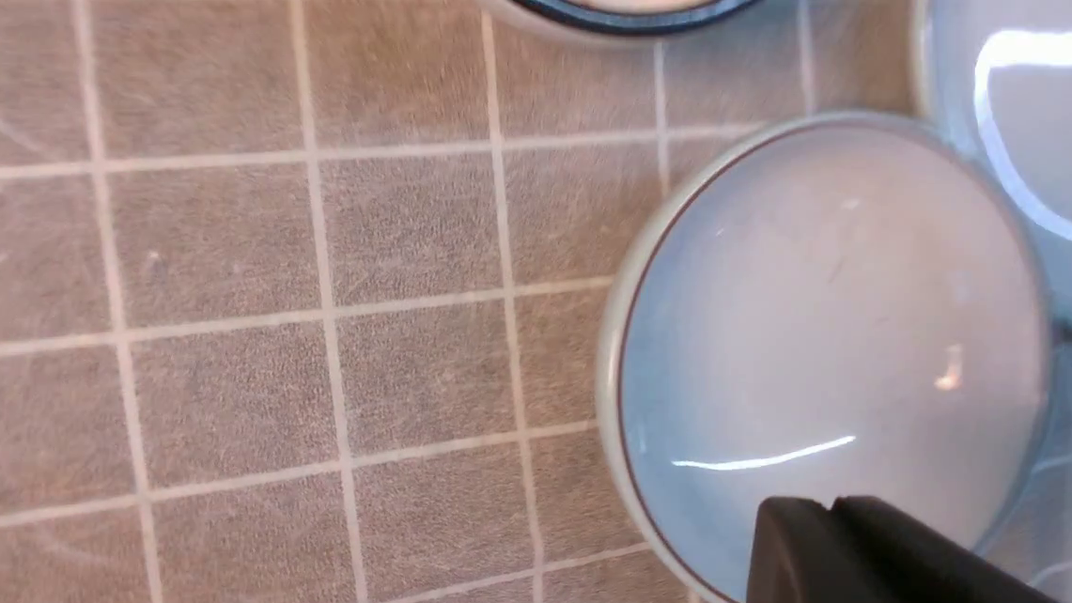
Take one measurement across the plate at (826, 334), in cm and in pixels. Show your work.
Physical size ≈ 13.5 cm
Opposite edges: (597, 412), (1041, 293)
Size in pixels = √((1041 − 597)² + (412 − 293)²) = 460 px
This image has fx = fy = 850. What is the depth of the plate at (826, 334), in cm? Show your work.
Distance = focal length × physical size / size in pixels = 850 × 13.5 / 460 = 24.9 cm
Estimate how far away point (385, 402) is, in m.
0.221
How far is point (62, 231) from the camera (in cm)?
19.6
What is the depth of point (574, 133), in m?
0.231
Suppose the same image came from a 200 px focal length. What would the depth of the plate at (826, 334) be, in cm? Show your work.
Distance = focal length × physical size / size in pixels = 200 × 13.5 / 460 = 5.9 cm
